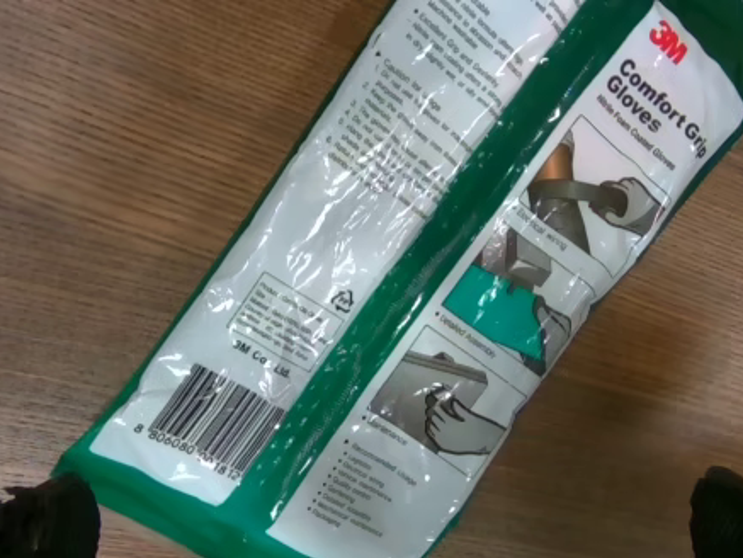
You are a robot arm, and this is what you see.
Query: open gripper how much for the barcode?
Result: Approximately 3.6cm.
